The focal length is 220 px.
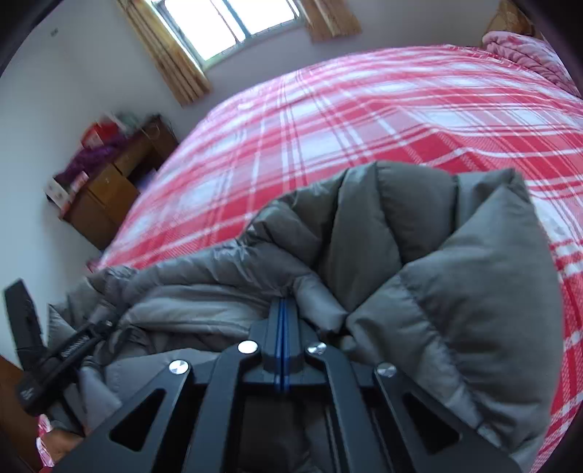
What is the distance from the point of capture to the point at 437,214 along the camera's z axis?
3.68 inches

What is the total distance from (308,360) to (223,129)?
57.1cm

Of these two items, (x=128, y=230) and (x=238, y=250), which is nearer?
(x=238, y=250)

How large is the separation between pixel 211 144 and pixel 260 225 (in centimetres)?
41.2

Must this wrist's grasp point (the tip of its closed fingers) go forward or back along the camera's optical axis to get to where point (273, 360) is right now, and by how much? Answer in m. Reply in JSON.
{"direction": "back", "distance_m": 0.057}

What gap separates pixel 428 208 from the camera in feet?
0.31

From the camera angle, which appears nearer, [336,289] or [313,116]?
[336,289]

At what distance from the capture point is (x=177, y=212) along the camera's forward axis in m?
0.29

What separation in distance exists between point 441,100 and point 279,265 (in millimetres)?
321

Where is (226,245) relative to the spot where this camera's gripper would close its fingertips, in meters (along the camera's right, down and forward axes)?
(-0.042, -0.037, 0.021)

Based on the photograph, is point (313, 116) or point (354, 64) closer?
point (313, 116)

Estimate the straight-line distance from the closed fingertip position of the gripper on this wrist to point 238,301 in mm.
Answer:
30

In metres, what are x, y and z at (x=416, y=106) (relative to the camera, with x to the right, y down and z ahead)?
(0.174, -0.186, 0.214)

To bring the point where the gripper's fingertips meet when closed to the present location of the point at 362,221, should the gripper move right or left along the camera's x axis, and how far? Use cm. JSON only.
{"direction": "right", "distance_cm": 3.7}

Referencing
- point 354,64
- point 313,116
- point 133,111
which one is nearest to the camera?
point 313,116

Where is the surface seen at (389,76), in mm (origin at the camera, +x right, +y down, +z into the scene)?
(222, -364, 333)

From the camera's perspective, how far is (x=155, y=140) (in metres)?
1.58

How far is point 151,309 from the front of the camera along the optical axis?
0.15 metres

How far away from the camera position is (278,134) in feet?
1.02

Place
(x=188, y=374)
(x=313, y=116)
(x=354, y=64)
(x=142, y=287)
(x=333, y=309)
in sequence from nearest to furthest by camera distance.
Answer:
(x=188, y=374), (x=333, y=309), (x=142, y=287), (x=313, y=116), (x=354, y=64)

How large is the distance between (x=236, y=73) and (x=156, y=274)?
1.93 metres

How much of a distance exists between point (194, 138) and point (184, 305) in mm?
665

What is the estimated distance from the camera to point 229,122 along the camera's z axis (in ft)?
1.74

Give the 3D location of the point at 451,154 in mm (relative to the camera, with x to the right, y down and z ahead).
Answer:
(147, -81, 145)

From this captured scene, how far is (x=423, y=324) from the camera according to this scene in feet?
0.23

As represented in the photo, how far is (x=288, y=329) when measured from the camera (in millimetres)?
90

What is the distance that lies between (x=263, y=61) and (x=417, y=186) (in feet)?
6.29
